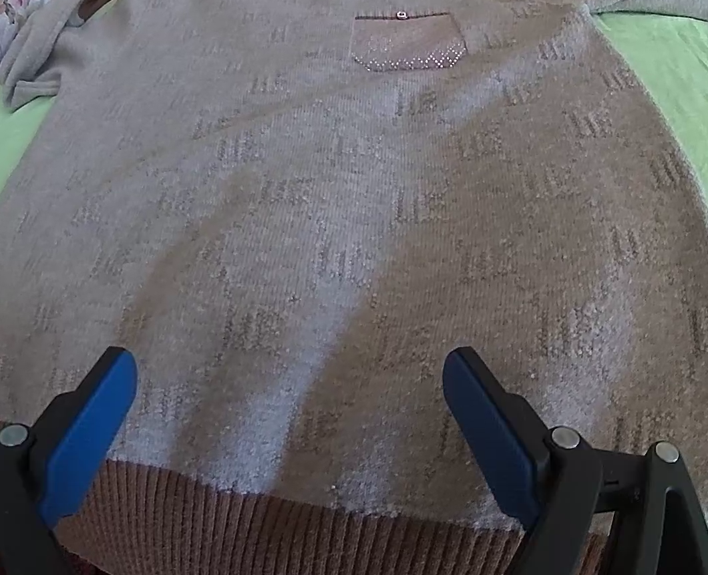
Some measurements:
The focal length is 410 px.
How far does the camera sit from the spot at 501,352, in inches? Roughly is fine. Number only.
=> 6
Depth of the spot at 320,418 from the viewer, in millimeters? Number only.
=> 148
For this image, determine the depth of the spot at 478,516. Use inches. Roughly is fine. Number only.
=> 5
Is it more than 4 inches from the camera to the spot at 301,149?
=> Yep.
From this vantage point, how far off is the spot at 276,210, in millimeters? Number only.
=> 188
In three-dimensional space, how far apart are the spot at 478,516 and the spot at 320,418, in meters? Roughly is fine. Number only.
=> 0.07
